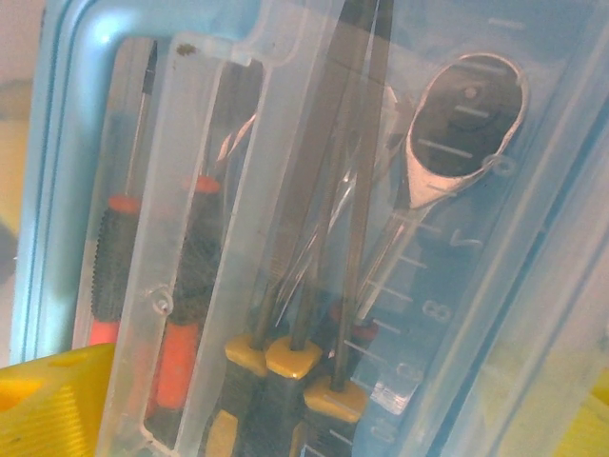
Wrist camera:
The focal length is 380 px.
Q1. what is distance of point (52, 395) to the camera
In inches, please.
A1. 2.6

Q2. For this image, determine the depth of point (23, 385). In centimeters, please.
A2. 7.2

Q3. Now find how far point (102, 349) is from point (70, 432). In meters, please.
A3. 0.018

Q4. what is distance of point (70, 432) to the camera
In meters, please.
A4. 0.070

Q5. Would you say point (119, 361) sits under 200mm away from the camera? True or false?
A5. True.

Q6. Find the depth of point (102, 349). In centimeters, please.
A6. 8.4

